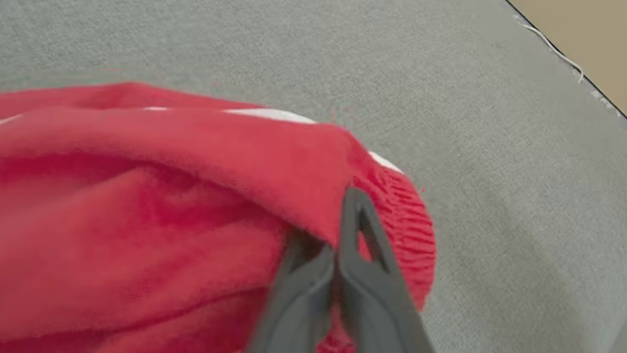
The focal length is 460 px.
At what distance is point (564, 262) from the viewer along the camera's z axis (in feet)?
1.077

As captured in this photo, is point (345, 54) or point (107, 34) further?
point (345, 54)

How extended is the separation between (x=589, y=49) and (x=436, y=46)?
961 millimetres

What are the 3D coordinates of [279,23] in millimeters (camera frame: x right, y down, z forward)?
(-26, -113, 335)

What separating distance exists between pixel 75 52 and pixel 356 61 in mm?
186

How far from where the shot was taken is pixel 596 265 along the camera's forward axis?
342mm

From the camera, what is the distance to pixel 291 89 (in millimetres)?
298

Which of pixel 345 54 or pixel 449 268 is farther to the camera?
pixel 345 54

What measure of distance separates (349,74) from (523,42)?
0.264m

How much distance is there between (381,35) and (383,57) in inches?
1.11

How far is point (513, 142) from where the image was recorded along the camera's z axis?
37.3 centimetres

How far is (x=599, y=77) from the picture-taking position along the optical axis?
112.9 centimetres

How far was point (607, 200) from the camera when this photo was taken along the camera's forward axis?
389 mm

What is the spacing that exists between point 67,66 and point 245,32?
0.116 metres

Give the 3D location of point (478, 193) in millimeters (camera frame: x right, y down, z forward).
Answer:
(115, 12, 323)

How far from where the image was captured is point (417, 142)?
0.319 metres

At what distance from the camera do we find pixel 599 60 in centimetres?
111.2

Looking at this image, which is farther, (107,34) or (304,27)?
(304,27)

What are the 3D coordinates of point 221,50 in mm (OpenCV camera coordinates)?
(-60, -81, 295)

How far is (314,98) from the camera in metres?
0.302

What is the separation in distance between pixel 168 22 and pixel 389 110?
0.159m
